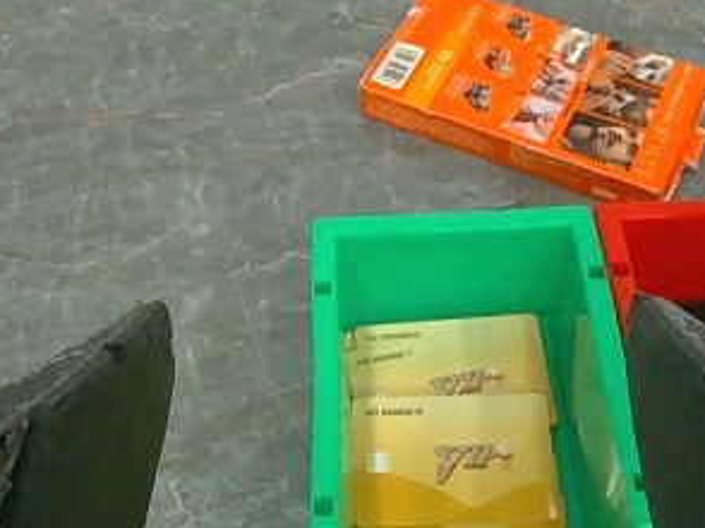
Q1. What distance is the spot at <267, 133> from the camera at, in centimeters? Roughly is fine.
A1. 53 cm or so.

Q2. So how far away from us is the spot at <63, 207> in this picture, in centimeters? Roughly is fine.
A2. Roughly 51 cm.

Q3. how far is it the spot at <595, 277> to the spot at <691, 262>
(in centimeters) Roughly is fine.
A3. That's roughly 6 cm.

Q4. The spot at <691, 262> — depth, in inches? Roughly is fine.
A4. About 16 in from the camera.

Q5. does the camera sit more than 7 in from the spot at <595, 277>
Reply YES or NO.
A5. YES

